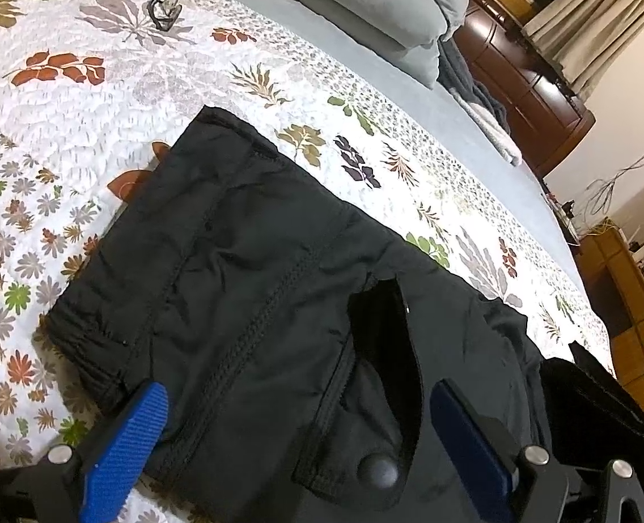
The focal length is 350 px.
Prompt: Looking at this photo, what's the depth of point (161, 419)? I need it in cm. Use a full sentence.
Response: From where the picture was taken, point (161, 419) is about 9.1 centimetres away.

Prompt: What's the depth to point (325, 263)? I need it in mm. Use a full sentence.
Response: The camera sees point (325, 263) at a depth of 174 millimetres.

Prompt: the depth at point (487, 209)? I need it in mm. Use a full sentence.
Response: Looking through the camera, point (487, 209) is about 656 millimetres away.

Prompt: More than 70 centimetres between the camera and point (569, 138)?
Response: Yes.

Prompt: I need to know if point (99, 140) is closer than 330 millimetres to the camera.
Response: Yes.

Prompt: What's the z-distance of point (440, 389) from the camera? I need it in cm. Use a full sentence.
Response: The estimated depth of point (440, 389) from the camera is 10.0 centimetres.

